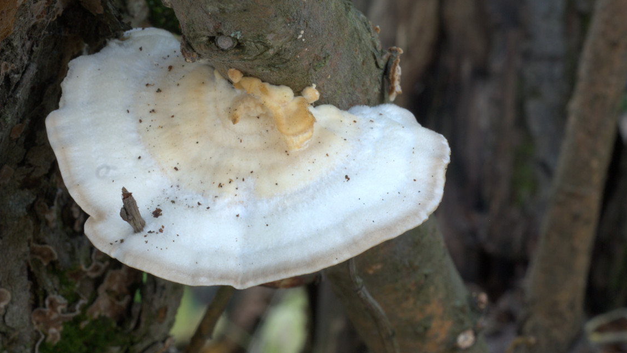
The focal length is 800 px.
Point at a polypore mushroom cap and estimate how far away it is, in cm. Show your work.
Position in the image: (231, 171)
Endpoints: (49, 135), (433, 207)
Size in pixels = √((433 - 49)² + (207 - 135)²) = 391 px
Actual size ≈ 9.6 cm
Depth = focal length · actual size / size in pixels = 800 · 9.6 / 391 = 19.6 cm
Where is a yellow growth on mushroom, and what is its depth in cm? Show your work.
Position in the image: (277, 107)
Endpoints: (229, 79), (312, 127)
Size in pixels = √((312 - 229)² + (127 - 79)²) = 96 px
Actual size ≈ 2.3 cm
Depth = focal length · actual size / size in pixels = 800 · 2.3 / 96 = 19.2 cm
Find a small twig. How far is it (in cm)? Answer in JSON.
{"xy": [196, 346], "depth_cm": 28.6}
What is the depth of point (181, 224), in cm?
19.0
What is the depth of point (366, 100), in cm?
21.0
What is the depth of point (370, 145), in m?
0.198
